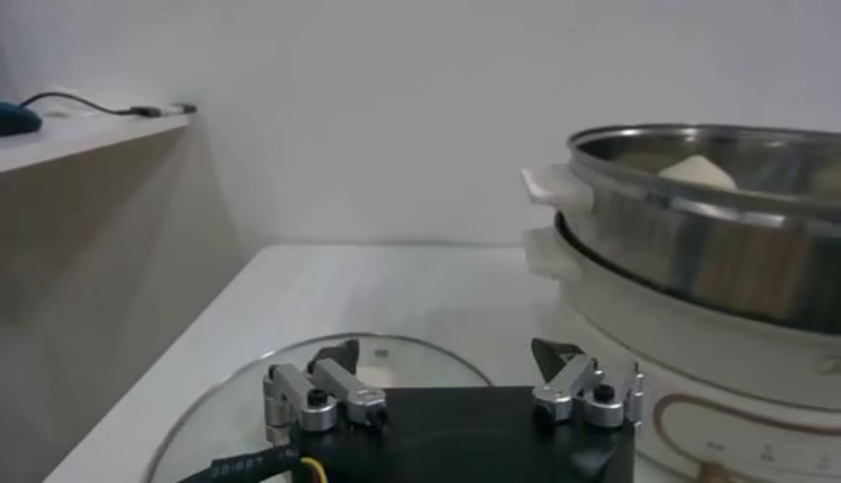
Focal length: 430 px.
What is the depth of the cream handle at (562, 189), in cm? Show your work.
Actual size ≈ 4.6 cm
Endpoints: (527, 189), (590, 189)
Apparent size = 590 − 527 = 63 px
Depth = focal length × actual size ÷ apparent size = 430 × 4.6 ÷ 63 = 31.4 cm
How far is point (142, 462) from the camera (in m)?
0.33
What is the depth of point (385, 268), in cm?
63.4
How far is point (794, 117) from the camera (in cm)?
60.4
